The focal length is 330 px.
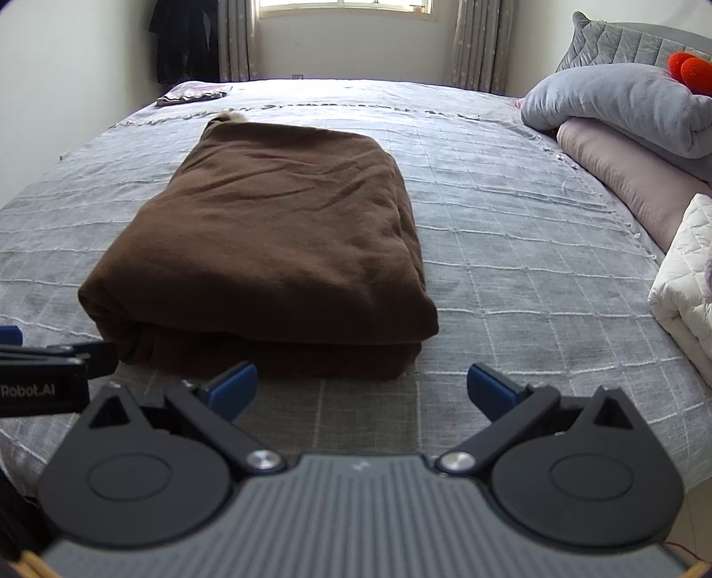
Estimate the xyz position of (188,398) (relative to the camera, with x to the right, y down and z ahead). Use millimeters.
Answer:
(-46, 29, 76)

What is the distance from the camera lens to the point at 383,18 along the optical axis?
1808 millimetres

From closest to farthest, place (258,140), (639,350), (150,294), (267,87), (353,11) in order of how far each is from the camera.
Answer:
(150,294)
(639,350)
(258,140)
(267,87)
(353,11)

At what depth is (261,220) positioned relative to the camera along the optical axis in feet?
0.79

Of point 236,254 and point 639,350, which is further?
point 639,350

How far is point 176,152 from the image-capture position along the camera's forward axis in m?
0.59

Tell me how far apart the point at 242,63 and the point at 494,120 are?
197.7 cm

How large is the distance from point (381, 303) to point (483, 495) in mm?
145

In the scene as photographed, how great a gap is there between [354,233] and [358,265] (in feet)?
0.13

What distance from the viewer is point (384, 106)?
890 mm

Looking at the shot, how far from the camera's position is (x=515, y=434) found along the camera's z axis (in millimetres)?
64

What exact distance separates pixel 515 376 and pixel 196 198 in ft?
1.02

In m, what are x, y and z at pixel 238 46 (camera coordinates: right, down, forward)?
(-0.872, -1.759, 1.773)

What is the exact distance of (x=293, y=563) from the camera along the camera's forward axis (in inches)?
1.33

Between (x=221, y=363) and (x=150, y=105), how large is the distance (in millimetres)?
1378

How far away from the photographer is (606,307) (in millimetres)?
307

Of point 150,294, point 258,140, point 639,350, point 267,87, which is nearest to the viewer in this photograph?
point 150,294

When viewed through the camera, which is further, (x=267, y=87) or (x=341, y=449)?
(x=267, y=87)

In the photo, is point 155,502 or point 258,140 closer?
point 155,502

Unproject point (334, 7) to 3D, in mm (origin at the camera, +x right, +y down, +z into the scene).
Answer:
(-182, -2071, 1744)

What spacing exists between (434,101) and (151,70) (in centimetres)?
204.8

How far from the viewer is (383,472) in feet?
0.18

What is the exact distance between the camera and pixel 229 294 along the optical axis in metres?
0.18
